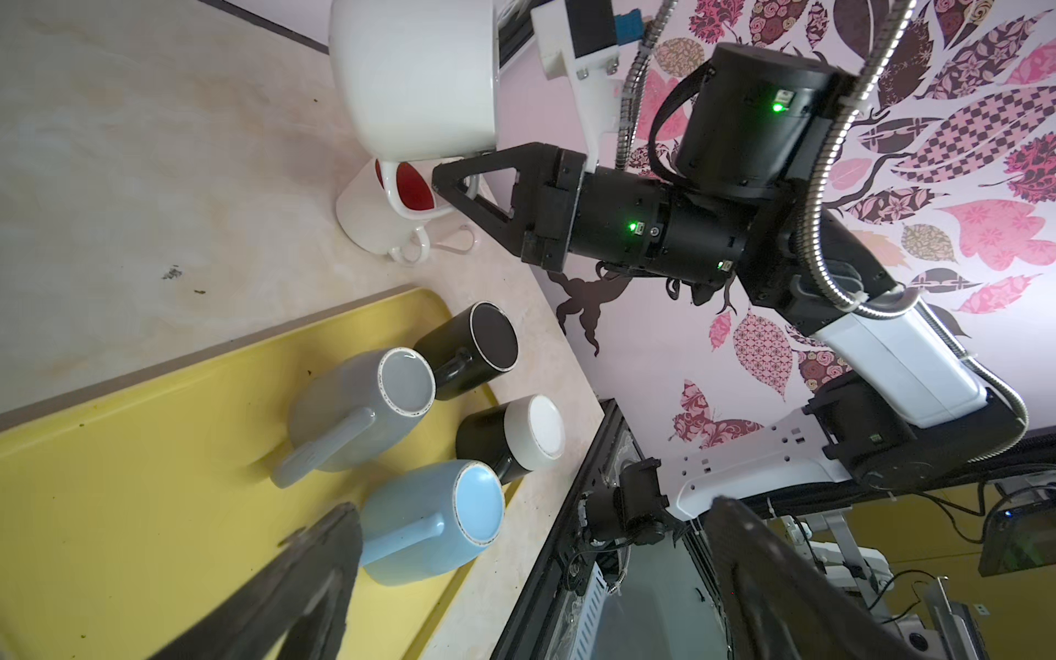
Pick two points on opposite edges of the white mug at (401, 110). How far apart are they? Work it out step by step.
Actual size ≈ 8.3 cm
Opposite edges: (348, 110), (495, 110)
Size in the image = 495 - 348 = 147 px
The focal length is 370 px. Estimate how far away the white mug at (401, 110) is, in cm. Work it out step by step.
Depth = focal length × actual size / size in the image = 370 × 8.3 / 147 = 20.9 cm
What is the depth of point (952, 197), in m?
0.564
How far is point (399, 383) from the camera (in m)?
0.278
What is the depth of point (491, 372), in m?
0.392
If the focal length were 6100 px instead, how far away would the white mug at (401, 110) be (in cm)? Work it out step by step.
Depth = focal length × actual size / size in the image = 6100 × 8.3 / 147 = 344.4 cm
